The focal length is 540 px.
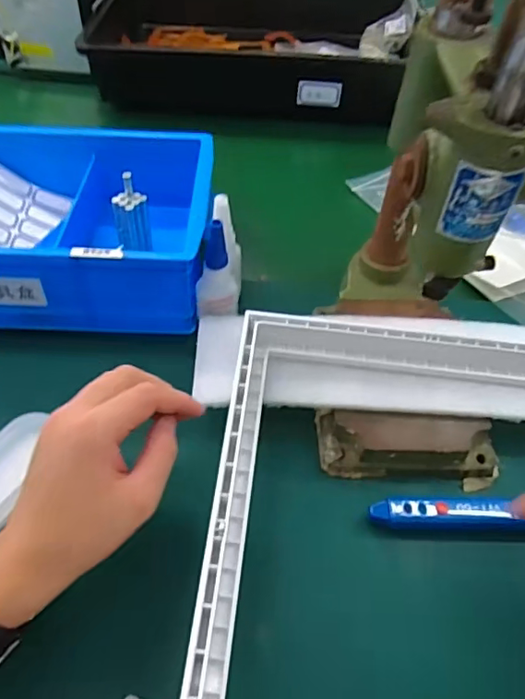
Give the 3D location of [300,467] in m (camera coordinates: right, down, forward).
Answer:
(0.028, 0.087, 0.402)

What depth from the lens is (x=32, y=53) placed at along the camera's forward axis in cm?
70.9

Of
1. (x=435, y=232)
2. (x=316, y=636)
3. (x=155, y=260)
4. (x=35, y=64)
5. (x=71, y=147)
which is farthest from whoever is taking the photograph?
(x=35, y=64)

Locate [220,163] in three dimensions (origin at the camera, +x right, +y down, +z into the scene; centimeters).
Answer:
(-6.0, -26.7, 77.0)

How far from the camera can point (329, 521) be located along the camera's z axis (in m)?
0.39

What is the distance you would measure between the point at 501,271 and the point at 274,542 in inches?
12.76

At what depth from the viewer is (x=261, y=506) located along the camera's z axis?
1.245 feet

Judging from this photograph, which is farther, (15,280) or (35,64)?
(35,64)

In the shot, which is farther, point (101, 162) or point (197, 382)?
point (101, 162)

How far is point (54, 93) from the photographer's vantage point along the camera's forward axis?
0.75m

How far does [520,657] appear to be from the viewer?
333mm

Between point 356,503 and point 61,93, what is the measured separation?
69.2cm

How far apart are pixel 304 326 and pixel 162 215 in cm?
23.1

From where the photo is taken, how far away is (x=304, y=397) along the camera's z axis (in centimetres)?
39.9

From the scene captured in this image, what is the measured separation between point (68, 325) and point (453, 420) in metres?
0.31

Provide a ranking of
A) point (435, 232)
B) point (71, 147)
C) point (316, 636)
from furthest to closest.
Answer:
point (71, 147) → point (316, 636) → point (435, 232)

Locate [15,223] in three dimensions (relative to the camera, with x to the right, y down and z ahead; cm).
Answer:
(-23.8, -12.1, 51.2)

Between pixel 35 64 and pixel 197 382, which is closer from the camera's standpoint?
pixel 197 382

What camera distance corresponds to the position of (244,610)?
337 mm

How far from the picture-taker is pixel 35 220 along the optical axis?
1.732ft

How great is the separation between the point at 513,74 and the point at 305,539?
0.973 feet

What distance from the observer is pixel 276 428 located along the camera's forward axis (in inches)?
16.24

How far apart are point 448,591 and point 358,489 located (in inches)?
3.35
